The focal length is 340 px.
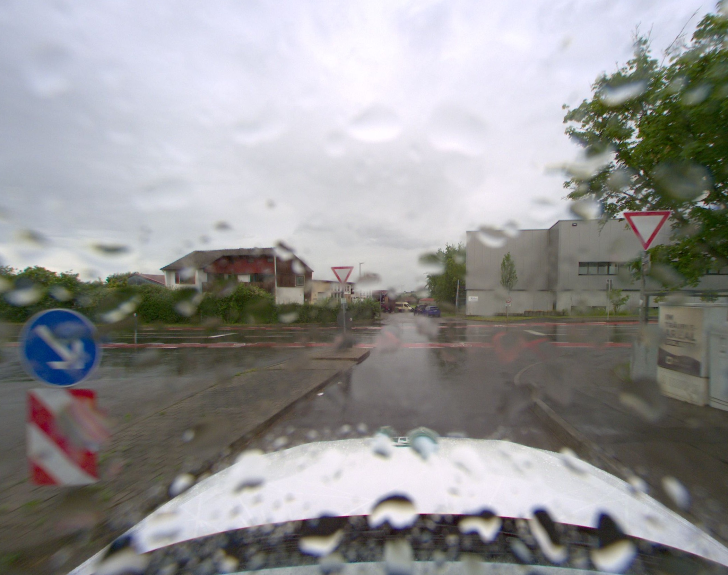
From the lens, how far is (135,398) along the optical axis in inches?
114

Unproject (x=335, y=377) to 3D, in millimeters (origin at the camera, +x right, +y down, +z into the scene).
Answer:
(-611, 2052, 7763)

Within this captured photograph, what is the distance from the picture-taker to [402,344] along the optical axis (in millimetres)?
15154

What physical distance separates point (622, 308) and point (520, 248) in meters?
12.9

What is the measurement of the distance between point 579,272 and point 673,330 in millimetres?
34734

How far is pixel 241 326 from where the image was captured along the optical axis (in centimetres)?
2998

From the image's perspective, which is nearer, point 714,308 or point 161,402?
point 161,402

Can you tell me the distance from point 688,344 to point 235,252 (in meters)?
44.2

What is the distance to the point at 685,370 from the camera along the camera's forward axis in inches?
164

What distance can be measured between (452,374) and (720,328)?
15.8ft

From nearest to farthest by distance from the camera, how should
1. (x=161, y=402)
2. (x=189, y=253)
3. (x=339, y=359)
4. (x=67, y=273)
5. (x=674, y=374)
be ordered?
1. (x=161, y=402)
2. (x=674, y=374)
3. (x=339, y=359)
4. (x=67, y=273)
5. (x=189, y=253)

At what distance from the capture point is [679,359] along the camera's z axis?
426 centimetres

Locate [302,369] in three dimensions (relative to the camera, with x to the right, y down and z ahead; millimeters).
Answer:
(-1454, 2010, 8382)

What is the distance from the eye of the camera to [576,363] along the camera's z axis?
8.18 meters

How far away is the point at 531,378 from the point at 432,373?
7.69 feet

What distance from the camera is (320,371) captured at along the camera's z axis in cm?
808

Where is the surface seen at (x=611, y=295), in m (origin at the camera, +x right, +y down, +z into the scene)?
(22.18, 0.68, 27.67)

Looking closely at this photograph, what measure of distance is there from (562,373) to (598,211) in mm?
3503

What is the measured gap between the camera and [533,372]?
7.27 m

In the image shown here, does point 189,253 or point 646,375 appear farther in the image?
point 189,253

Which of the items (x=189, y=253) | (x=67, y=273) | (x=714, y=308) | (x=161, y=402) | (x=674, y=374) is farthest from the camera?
(x=189, y=253)

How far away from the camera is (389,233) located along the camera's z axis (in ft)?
40.4

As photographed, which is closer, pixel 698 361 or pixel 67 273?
pixel 698 361
